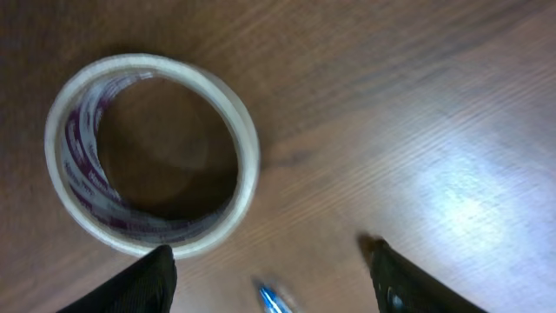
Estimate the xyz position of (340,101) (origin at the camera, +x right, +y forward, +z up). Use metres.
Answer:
(0.032, 0.137, 0.026)

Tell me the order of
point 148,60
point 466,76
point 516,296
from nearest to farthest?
point 148,60 → point 466,76 → point 516,296

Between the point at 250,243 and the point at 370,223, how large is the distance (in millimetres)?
67

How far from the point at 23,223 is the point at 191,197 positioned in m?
0.099

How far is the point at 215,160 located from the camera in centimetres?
14.5

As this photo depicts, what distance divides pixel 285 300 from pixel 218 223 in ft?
0.242

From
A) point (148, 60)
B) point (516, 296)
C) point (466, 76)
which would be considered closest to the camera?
point (148, 60)

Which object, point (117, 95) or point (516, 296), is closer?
point (117, 95)

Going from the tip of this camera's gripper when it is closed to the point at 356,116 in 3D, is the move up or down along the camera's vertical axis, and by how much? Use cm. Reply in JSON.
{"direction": "up", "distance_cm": 5.4}

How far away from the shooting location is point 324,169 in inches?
5.74

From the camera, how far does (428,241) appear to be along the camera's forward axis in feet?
0.508

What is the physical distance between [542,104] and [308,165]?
117mm

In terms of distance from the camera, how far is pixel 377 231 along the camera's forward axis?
0.154 meters

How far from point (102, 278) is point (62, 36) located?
13.4cm

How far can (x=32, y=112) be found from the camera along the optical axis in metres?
0.141

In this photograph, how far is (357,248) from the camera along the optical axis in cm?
15.7

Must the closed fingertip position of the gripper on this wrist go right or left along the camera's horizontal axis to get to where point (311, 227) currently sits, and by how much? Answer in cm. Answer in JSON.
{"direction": "right", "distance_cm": 2.0}

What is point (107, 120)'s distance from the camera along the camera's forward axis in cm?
14.1

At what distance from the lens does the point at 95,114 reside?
134mm

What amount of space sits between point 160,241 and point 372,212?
109mm

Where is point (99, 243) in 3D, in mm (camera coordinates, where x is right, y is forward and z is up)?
(-101, 160, -50)

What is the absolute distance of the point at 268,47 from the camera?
13.1 cm

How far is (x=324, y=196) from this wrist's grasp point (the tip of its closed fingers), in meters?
0.062

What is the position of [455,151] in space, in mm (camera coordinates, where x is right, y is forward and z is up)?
(91, 142, 2)

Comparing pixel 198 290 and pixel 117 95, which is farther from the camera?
pixel 198 290

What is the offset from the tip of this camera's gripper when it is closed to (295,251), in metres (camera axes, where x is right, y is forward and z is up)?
(0.012, 0.063, -0.019)
